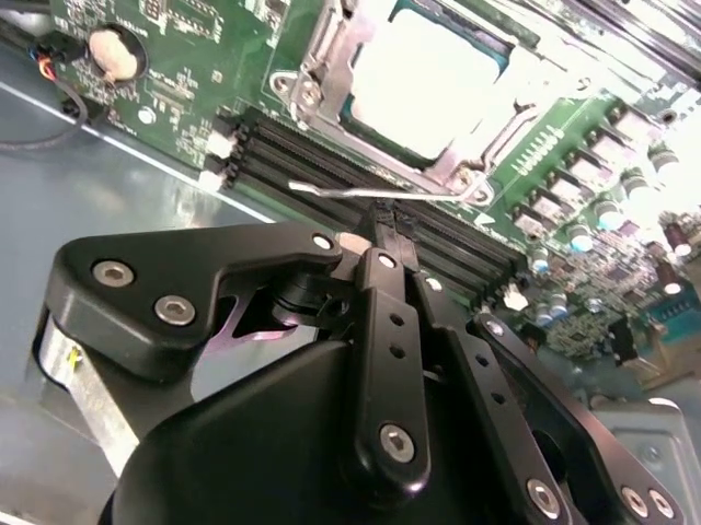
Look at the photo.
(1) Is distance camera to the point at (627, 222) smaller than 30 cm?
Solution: yes
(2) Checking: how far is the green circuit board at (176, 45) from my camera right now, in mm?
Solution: About 171 mm from the camera.
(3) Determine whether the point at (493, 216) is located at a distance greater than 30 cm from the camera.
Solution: no
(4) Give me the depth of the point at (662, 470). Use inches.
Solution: It's 6.5 in away.
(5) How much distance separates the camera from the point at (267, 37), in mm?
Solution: Maybe 160 mm.
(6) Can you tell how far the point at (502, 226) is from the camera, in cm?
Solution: I'd estimate 19.3 cm.
